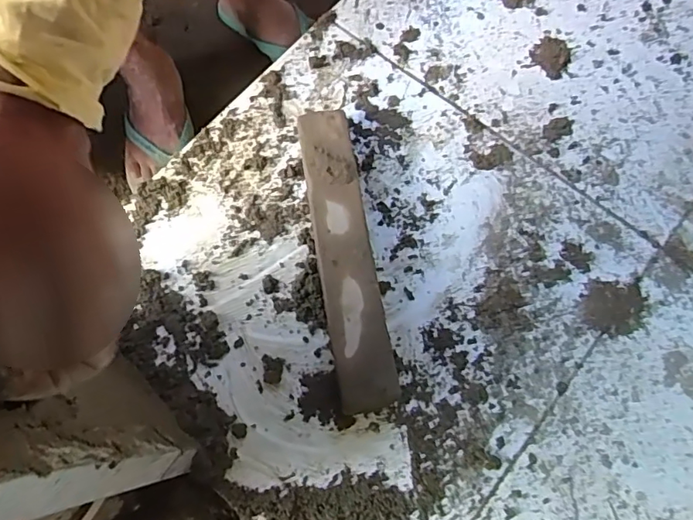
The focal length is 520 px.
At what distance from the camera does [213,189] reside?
60.2cm

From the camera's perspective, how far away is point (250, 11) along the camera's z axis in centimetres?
79.7

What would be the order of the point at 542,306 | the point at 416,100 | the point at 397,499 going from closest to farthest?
the point at 397,499, the point at 542,306, the point at 416,100

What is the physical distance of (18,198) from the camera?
0.679 feet

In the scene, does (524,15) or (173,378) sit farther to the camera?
(524,15)

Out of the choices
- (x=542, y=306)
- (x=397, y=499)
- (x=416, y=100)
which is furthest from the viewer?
(x=416, y=100)

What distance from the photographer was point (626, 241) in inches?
22.98

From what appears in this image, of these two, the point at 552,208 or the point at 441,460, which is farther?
the point at 552,208

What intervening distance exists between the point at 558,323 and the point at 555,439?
0.388 feet

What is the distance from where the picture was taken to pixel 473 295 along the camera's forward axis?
563 mm

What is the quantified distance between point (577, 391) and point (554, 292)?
105 mm

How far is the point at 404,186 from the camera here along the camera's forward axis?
60.3 centimetres

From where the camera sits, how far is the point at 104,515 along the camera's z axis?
464 mm

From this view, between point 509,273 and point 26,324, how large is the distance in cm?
47.3

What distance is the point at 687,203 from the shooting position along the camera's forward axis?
0.600 metres

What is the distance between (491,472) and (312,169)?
0.360m

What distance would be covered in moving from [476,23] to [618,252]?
1.131 ft

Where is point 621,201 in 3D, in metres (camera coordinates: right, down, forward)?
(0.317, -0.067, 0.601)

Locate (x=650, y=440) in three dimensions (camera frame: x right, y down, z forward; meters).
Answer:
(0.300, 0.179, 0.515)

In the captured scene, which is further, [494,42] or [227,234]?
[494,42]

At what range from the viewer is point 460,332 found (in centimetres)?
55.1

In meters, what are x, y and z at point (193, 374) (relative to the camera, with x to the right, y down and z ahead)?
(-0.158, 0.118, 0.538)

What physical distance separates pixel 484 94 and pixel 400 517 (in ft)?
1.601
